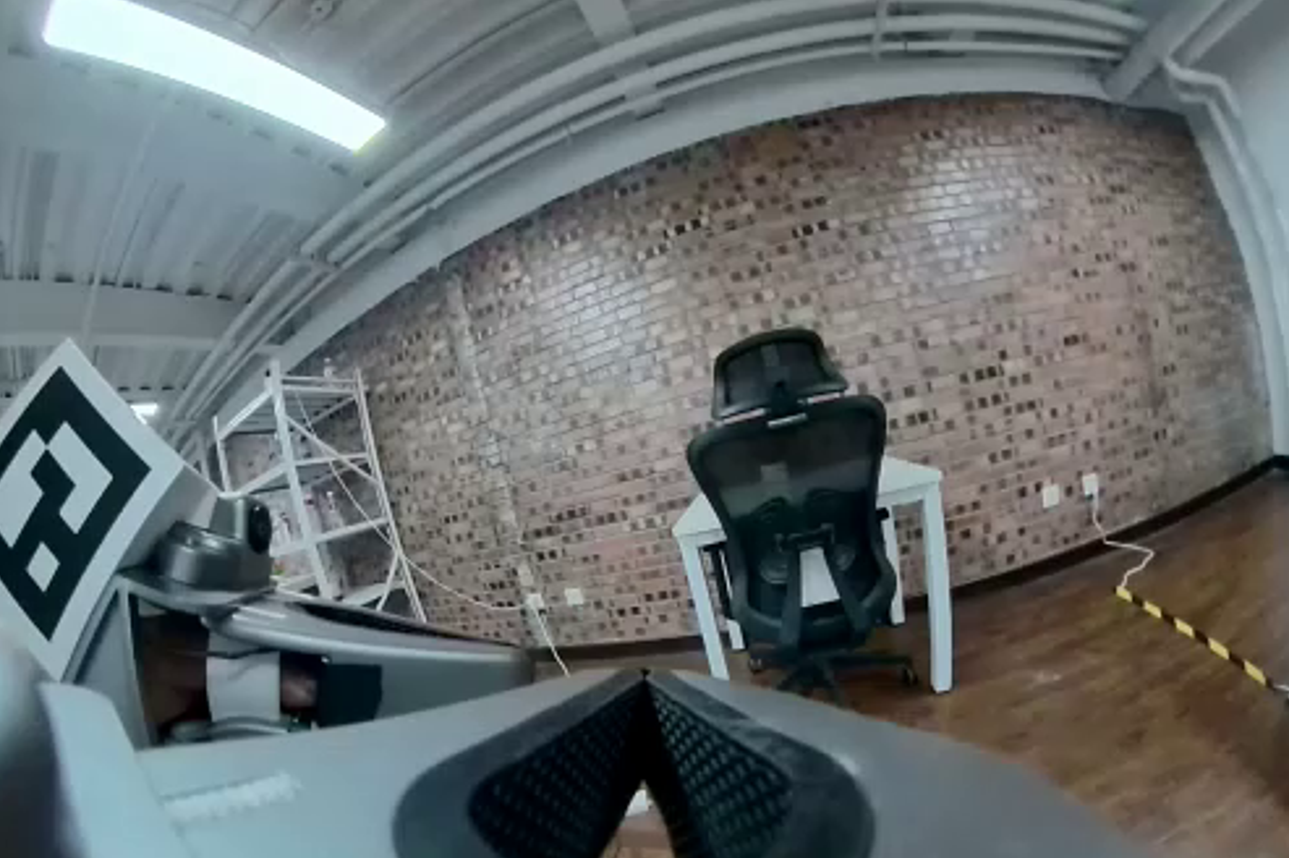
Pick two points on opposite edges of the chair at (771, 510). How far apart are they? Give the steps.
True size: about 45.4 cm
Edges: (714, 515), (878, 502)
Apparent size = sqrt((878 - 714)^2 + (515 - 502)^2) = 165 px
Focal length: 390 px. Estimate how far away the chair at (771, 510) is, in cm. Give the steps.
Distance from the camera = focal length * true size / apparent size = 390 * 45.4 / 165 = 107.3 cm
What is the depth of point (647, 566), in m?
1.83
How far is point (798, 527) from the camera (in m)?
1.05
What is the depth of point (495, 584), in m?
2.07
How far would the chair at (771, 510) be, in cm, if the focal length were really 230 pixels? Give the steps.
Distance from the camera = focal length * true size / apparent size = 230 * 45.4 / 165 = 63.3 cm
